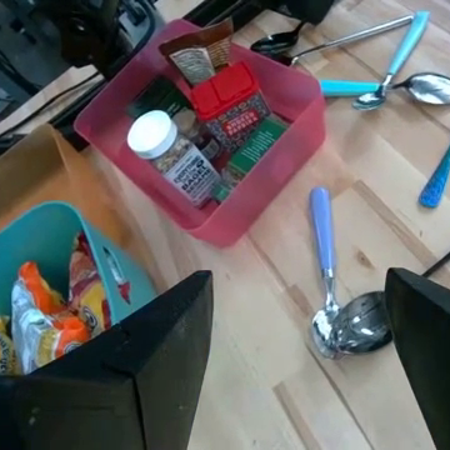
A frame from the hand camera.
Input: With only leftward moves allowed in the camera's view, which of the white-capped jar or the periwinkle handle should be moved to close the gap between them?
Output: The periwinkle handle
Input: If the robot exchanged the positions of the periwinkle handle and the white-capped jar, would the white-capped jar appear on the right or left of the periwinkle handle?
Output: Right
